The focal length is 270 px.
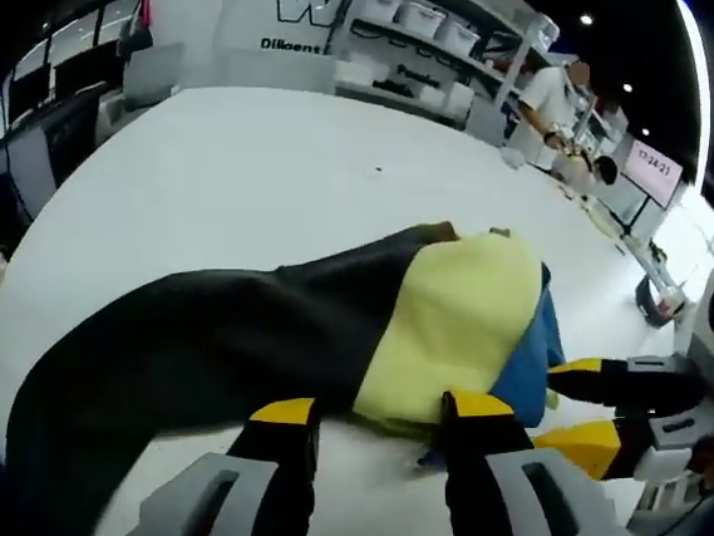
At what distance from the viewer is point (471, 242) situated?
6.38 inches

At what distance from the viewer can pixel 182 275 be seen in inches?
5.50

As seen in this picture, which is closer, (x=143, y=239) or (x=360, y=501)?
(x=360, y=501)

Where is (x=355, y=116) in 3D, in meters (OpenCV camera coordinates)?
(-0.007, -0.378, 0.588)

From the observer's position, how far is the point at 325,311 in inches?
5.67

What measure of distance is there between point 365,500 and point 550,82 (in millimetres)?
1601

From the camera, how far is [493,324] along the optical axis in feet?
0.437

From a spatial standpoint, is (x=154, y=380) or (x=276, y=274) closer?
(x=154, y=380)

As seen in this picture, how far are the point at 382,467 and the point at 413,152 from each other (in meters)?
0.511

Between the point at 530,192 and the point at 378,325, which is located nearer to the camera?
the point at 378,325

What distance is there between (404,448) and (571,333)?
0.264 m

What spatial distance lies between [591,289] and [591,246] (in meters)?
0.339

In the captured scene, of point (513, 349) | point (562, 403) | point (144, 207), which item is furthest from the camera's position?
point (144, 207)

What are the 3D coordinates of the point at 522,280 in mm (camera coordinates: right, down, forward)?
(107, 7, 149)

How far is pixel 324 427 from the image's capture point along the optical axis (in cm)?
12.2

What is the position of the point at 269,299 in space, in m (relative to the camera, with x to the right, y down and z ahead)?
(-0.048, 0.017, 0.139)

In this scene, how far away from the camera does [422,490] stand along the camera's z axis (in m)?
0.105

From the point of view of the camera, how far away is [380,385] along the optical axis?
0.120 meters

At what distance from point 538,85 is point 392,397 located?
4.985 ft

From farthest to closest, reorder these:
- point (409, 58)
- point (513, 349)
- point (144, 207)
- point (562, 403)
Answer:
point (409, 58)
point (144, 207)
point (562, 403)
point (513, 349)

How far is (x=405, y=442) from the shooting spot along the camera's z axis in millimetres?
124

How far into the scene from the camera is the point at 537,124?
0.966 m

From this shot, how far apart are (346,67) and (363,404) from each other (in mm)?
2012
